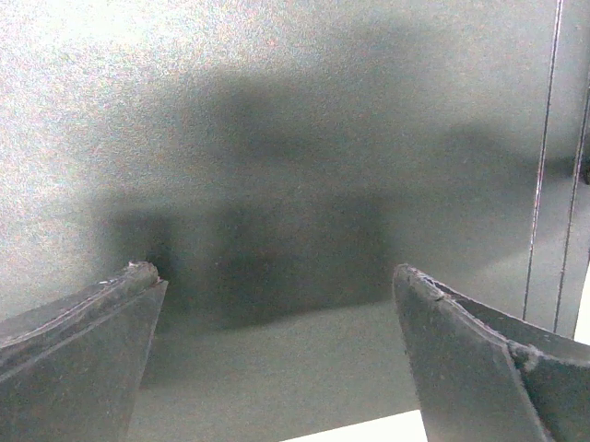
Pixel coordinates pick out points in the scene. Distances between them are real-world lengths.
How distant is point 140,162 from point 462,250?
0.136 meters

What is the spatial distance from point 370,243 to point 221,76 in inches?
3.37

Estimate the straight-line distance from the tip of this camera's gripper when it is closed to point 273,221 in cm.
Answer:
1.9

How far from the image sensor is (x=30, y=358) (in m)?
0.075

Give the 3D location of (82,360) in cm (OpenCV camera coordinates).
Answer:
(-5.1, 3.3, 9.3)

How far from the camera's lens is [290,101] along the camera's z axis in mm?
140

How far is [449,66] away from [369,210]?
0.198ft

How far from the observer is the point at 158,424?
0.563 feet

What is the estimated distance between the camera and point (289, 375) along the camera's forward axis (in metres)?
0.177

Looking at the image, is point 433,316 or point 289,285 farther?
point 289,285

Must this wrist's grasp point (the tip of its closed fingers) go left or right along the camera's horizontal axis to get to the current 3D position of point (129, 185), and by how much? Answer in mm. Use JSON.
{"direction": "left", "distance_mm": 50}

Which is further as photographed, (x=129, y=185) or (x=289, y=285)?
(x=289, y=285)

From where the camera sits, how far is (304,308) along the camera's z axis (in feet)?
0.550

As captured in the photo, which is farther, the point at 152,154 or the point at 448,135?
the point at 448,135

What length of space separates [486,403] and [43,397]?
89 mm

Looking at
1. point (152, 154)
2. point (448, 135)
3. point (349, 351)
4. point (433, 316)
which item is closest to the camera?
point (433, 316)

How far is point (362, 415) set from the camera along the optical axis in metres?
0.195

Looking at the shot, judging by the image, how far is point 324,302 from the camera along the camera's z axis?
0.169m

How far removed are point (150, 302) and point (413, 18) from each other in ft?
0.443

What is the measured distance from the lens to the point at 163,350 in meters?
0.160

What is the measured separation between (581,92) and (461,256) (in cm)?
8.1

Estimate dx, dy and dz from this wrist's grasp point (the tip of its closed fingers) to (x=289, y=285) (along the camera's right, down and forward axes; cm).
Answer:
(0.6, 0.8, 1.4)

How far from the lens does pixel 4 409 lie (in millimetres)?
68

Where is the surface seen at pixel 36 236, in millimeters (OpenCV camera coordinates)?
(-90, 5, 136)

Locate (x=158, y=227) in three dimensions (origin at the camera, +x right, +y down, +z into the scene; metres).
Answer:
(-0.050, 0.003, 0.144)

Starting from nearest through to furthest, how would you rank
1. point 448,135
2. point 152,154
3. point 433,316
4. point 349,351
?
point 433,316
point 152,154
point 448,135
point 349,351

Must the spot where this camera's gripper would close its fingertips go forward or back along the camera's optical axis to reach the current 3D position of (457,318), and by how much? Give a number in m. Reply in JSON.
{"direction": "back", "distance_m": 0.056}
